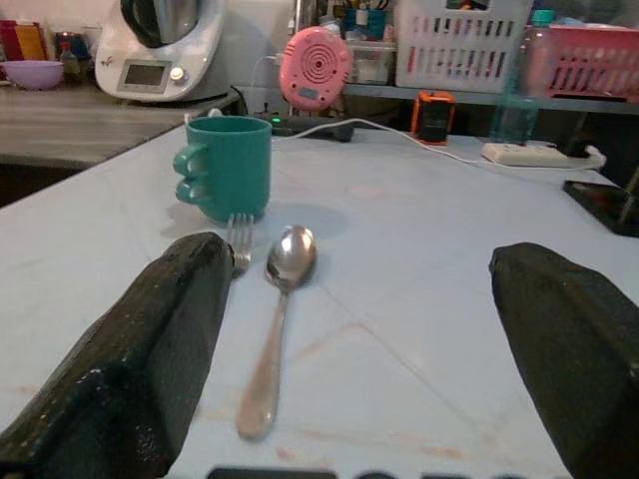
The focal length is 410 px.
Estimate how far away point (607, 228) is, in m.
0.453
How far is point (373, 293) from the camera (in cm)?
30.8
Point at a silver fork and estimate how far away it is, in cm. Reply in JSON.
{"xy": [241, 224], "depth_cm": 39.0}
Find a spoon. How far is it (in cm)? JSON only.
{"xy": [294, 253], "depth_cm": 32.1}
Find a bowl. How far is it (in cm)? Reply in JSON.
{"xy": [23, 72], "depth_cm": 103.1}
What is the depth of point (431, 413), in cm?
21.3
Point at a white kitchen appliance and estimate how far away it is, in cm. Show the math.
Pixel: (183, 70)
Opposite edges: (98, 50), (219, 50)
Size in the image = 219 - 98 = 121 px
Actual size ≈ 29.3 cm
Distance from the camera = focal length · actual size / size in the image = 410 · 29.3 / 121 = 99.3 cm
